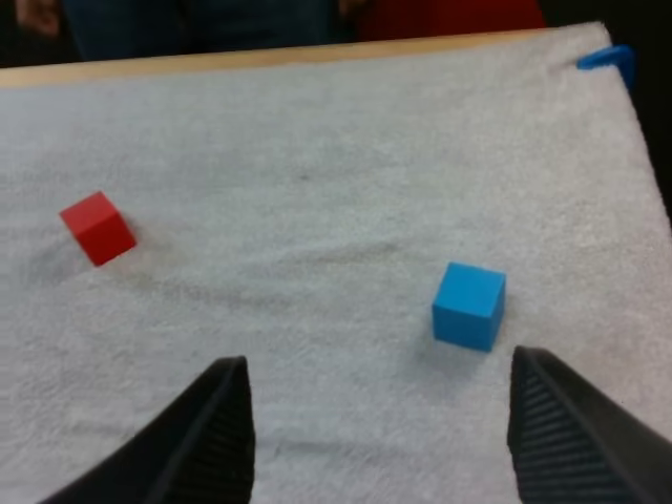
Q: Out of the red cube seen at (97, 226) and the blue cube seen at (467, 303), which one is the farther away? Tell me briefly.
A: Looks like the red cube.
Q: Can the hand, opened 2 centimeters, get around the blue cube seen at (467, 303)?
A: No.
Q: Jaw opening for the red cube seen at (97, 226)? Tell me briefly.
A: 4.0 centimeters
